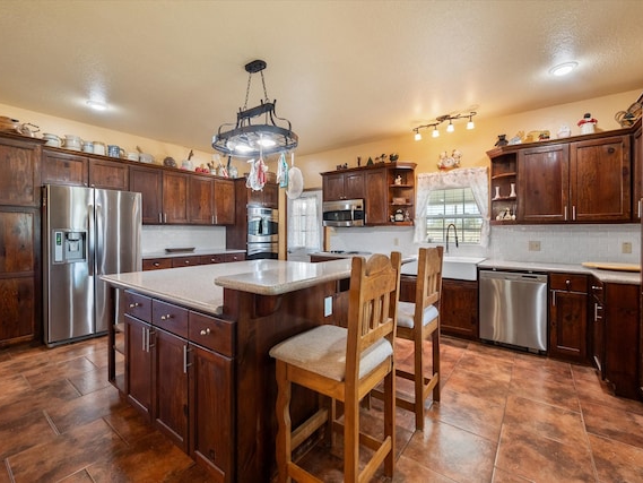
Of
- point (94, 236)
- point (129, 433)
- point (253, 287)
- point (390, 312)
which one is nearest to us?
point (253, 287)

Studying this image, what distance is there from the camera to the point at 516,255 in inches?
145

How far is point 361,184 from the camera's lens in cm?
458

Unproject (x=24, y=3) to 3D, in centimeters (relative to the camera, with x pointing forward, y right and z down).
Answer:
(199, -191, -153)

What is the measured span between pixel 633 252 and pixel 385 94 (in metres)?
3.05

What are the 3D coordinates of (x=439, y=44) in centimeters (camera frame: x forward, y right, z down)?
(231, 91, -151)

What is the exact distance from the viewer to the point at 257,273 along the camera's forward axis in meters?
1.63

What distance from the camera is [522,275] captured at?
3.08 metres

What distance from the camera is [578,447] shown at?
175 centimetres

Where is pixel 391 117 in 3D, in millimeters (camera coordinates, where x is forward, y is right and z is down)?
(3756, 877, -1550)

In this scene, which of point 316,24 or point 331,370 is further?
point 316,24

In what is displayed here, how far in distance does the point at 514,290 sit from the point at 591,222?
1054 mm

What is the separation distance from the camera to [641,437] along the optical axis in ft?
6.00

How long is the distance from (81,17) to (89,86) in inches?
45.7

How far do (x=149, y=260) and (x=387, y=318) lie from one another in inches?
150

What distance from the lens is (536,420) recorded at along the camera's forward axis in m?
2.01

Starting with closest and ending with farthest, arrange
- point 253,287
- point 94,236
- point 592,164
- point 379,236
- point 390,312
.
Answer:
point 253,287
point 390,312
point 592,164
point 94,236
point 379,236

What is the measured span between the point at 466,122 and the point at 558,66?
1.27m

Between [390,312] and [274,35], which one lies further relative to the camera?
[274,35]

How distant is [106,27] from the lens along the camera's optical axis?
7.22 feet

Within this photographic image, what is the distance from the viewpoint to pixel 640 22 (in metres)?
2.05

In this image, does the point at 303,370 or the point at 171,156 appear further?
the point at 171,156

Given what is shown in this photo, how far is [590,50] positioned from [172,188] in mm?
5068
